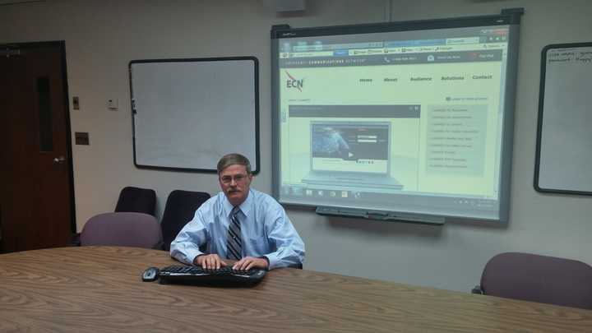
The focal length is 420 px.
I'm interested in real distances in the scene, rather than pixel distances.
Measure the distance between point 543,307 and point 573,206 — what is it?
4.40 feet

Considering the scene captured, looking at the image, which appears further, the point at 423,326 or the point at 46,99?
the point at 46,99

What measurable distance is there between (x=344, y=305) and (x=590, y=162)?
186 centimetres

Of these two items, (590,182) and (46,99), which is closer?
(590,182)

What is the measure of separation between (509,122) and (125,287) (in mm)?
2239

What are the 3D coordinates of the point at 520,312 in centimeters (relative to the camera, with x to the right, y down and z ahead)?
(75, 49, 142)

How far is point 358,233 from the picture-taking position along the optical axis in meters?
2.99

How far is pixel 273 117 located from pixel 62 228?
2.38m

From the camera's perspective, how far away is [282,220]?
2.10 meters

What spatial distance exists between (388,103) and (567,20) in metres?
1.08

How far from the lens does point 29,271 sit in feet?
5.94

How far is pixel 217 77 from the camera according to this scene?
126 inches

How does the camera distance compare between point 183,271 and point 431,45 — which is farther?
point 431,45

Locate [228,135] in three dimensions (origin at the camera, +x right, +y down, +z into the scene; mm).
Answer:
(-519, -239, 3240)

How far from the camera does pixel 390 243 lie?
2908 mm

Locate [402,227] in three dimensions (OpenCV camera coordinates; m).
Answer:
(0.72, 0.41, 2.87)

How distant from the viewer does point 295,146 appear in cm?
302

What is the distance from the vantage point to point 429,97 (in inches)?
105

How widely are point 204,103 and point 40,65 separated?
169 cm

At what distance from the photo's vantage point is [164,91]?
3383 mm

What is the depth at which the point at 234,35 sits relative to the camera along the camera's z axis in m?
3.13

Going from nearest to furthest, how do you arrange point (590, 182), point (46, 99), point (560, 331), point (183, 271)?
point (560, 331)
point (183, 271)
point (590, 182)
point (46, 99)

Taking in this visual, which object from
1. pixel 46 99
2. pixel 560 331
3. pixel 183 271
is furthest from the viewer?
pixel 46 99
